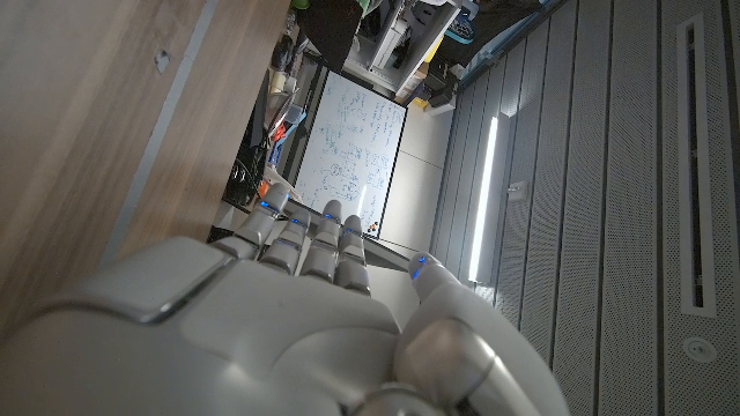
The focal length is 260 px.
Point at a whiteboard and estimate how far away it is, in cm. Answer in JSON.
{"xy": [345, 172], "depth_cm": 209.9}
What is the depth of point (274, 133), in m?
0.836
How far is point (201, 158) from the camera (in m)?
0.324
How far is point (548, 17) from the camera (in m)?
1.823
